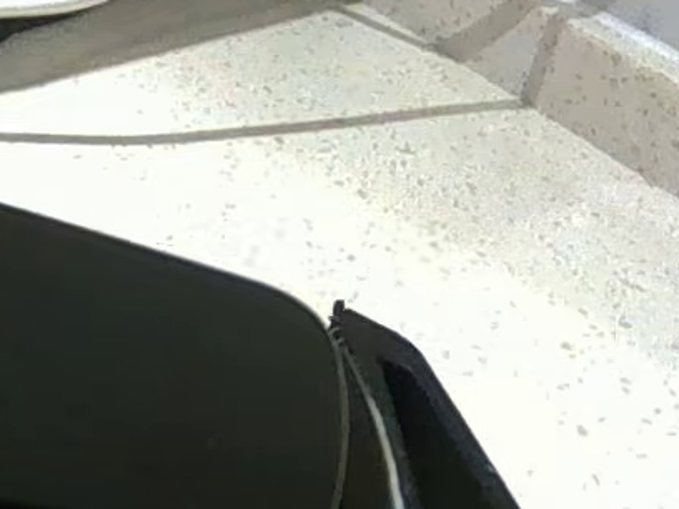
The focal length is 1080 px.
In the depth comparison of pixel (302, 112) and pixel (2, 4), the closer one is pixel (2, 4).
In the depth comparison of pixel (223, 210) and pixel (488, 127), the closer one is pixel (223, 210).
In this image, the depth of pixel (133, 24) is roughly 20.4in.
